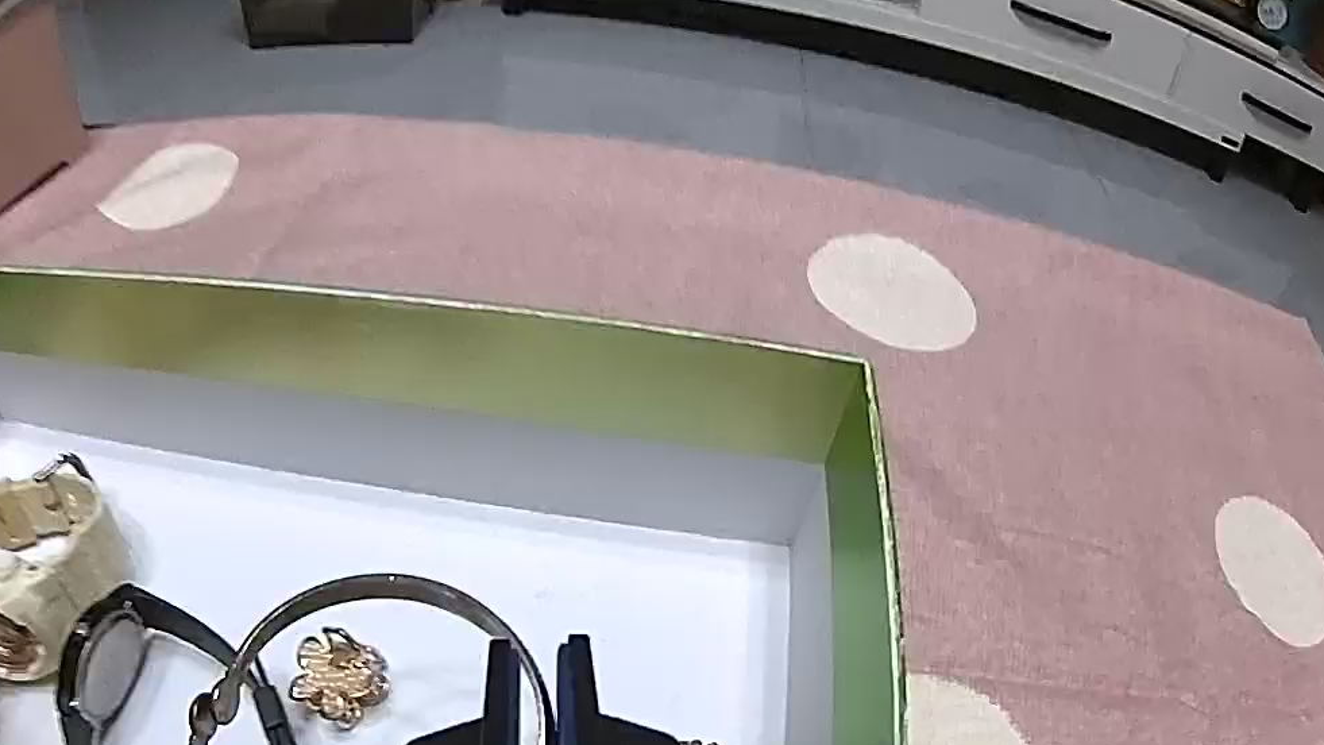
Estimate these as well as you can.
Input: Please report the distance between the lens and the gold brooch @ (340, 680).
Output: 7.4 inches
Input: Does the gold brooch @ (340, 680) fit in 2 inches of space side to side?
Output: yep
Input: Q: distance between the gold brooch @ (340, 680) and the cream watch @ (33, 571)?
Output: 3.3 inches
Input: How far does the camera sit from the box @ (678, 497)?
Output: 8.6 inches
